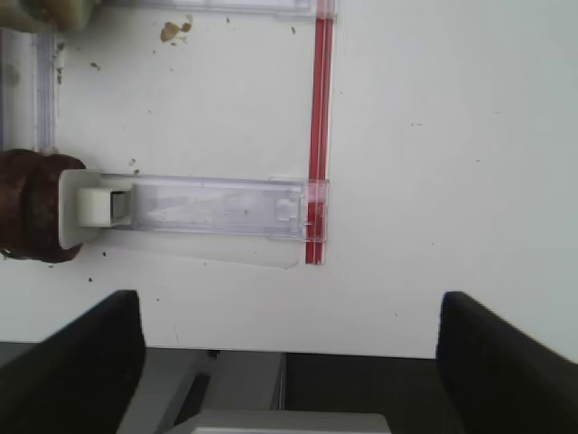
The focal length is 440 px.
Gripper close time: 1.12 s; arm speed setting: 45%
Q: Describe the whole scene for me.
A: A white surface is seen from above, with clear plastic strips and a red stripe on it. A dark brown rounded object with a white piece attached sits at the left edge, and there are small brown marks near the top left. Blurry dark gripper fingers show in the lower corners.
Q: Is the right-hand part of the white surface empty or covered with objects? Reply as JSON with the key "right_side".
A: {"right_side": "empty"}
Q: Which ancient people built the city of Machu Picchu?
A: The Inca built Machu Picchu.
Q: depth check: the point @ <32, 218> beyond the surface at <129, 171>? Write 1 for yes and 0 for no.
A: 0
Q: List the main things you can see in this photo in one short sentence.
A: There are clear plastic strips, a red stripe, a dark brown rounded object with a white piece on it, a white surface and blurry dark gripper fingers.
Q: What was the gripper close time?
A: The gripper close time was 1.12 s.
